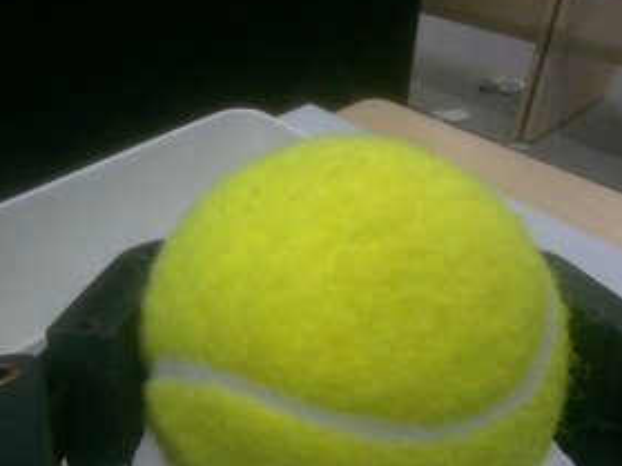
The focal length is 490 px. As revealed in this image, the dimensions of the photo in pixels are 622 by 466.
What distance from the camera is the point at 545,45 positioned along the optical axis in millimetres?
1489

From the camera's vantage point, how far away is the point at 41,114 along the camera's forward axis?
1033 mm

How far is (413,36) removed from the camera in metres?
1.344

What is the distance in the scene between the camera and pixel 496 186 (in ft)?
1.421

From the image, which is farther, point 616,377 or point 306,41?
point 306,41

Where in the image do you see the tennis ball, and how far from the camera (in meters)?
(344, 326), 0.049 meters

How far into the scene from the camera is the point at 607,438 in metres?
0.076

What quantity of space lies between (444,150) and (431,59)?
6.587 feet

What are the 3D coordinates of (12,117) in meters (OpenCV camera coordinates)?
(-0.634, -0.246, 0.998)

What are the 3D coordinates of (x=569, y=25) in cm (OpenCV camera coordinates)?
(75.6, -60.7, 144.6)

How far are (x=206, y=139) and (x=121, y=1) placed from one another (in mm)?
907

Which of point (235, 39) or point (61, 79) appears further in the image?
point (235, 39)

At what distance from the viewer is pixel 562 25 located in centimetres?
144.2

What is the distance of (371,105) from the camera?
21.74 inches

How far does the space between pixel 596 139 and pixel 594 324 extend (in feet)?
6.327

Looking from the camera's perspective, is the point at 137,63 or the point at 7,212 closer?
the point at 7,212

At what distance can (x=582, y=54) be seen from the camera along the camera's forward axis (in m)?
1.468

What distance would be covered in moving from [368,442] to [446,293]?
0.017 metres
